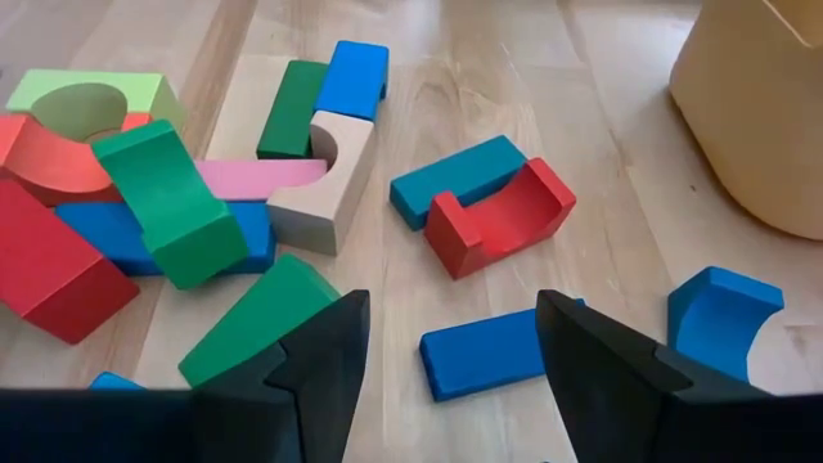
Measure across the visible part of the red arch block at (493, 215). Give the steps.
Actual size ≈ 6.7 cm
Edges: (430, 245), (563, 183)
Apparent size = √((563 - 430)² + (245 - 183)²) = 147 px
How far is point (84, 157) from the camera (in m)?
0.194
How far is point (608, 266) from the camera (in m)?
0.203
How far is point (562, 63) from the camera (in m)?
0.296
